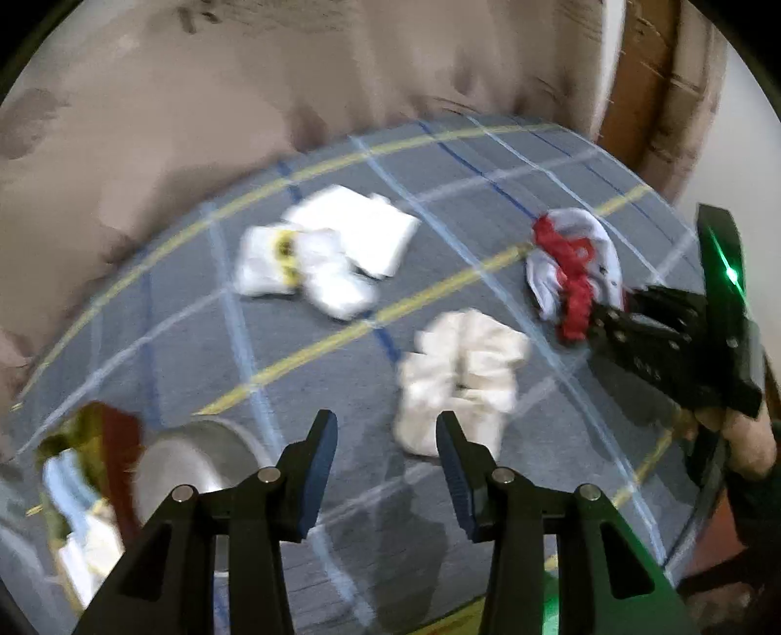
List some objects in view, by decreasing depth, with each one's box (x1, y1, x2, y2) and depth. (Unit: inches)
white cloth: [283, 185, 420, 278]; 9.4 in
white cloth: [234, 223, 298, 296]; 8.5 in
white cloth: [295, 230, 377, 320]; 8.3 in
white cloth: [526, 208, 623, 321]; 7.4 in
white cloth: [394, 309, 531, 458]; 6.9 in
silver metal pot: [133, 417, 273, 524]; 6.0 in

